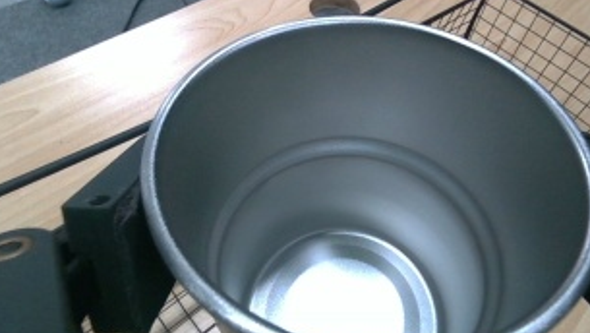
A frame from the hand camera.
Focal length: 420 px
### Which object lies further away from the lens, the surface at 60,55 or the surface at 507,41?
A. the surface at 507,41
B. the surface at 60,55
B. the surface at 60,55

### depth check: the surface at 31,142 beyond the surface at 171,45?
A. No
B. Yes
A. No

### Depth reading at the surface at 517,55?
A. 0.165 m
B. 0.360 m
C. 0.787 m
B. 0.360 m

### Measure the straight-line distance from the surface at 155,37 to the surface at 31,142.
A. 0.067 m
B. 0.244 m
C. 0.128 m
C. 0.128 m

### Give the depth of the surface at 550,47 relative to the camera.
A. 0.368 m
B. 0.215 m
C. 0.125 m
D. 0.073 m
A. 0.368 m

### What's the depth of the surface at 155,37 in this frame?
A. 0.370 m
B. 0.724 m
A. 0.370 m

